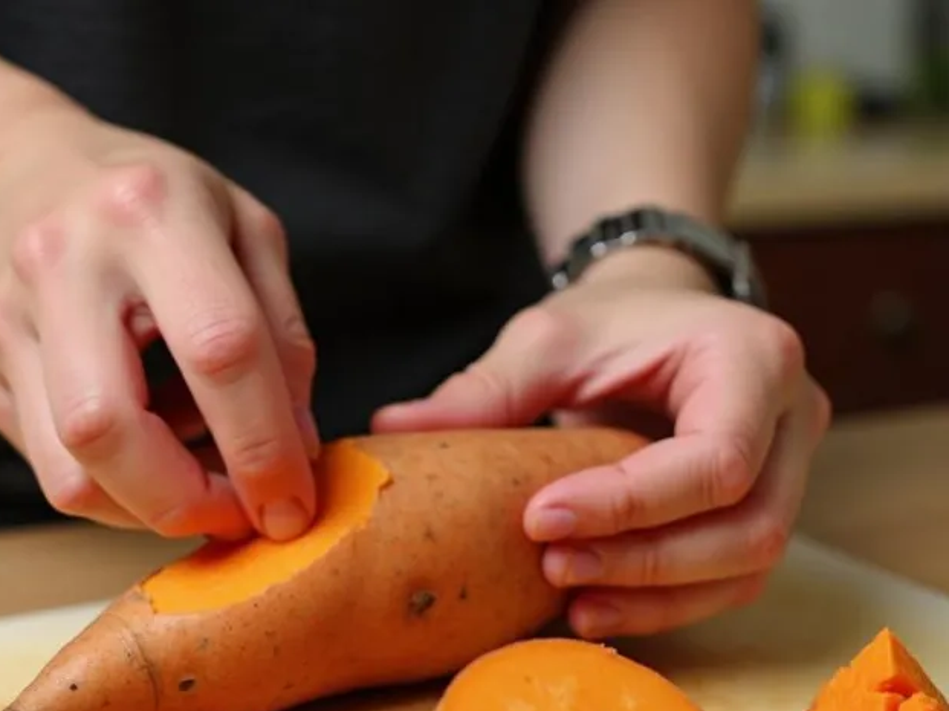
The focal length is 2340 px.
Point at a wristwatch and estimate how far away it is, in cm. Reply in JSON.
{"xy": [673, 236], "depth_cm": 72.5}
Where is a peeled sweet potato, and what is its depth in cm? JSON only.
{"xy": [324, 594], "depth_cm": 59.5}
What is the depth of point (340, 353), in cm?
79.0
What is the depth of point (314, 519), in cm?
60.8
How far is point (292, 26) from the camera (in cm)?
75.0
